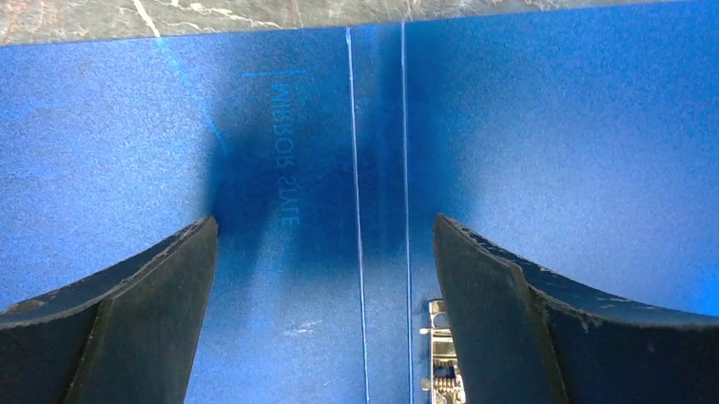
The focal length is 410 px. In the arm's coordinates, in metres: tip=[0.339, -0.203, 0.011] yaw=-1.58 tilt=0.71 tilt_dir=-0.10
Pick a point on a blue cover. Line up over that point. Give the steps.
Blue cover: at (532, 124)
Going straight down, the gripper lands at: (324, 226)
Error right in the image ≈ 0.076 m
Error up in the image ≈ 0.038 m
Image right, in the arm's axes = (cos(yaw), sin(yaw)) = (cos(-1.58), sin(-1.58)) = (-0.009, -1.000)
Image up, in the arm's axes = (-sin(yaw), cos(yaw)) = (1.000, -0.009)
Move = error right × image right + error up × image up = 0.076 × (-0.009, -1.000) + 0.038 × (1.000, -0.009) = (0.037, -0.076) m
Goal = tip + move = (0.339, -0.203) + (0.037, -0.076) = (0.376, -0.279) m
Distance to move = √(0.037² + (-0.076)²) = 0.085 m
Lined up before the move (within 0.02 m)? 0.085 ≥ 0.02, so no
